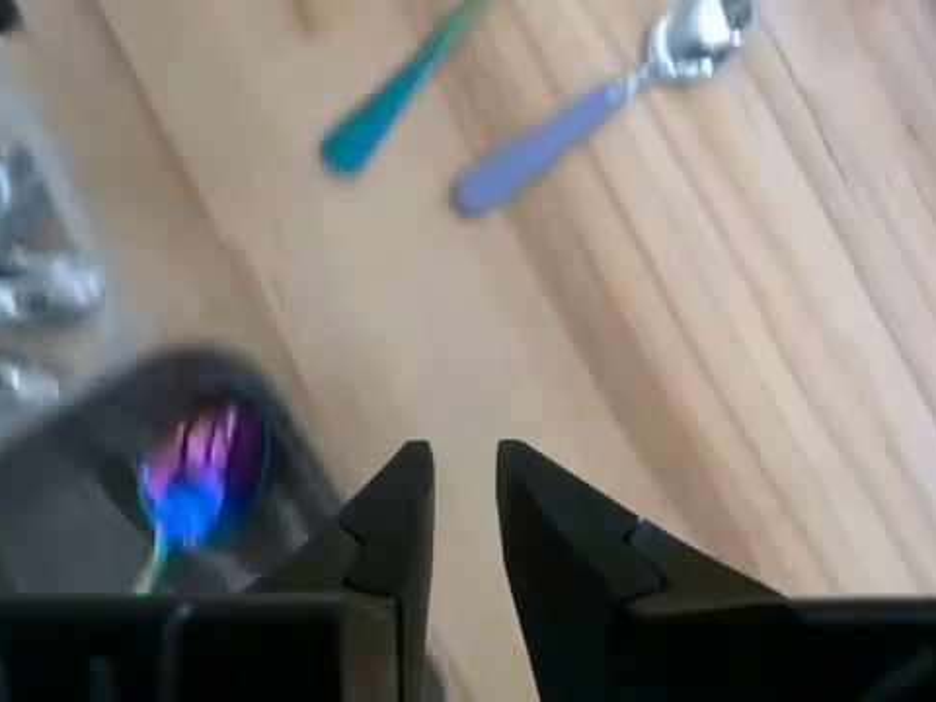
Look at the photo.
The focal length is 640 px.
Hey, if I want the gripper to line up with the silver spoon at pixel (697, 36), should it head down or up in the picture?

up

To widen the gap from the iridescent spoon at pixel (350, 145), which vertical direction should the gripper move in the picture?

down

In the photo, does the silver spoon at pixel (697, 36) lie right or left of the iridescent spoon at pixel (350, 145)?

right

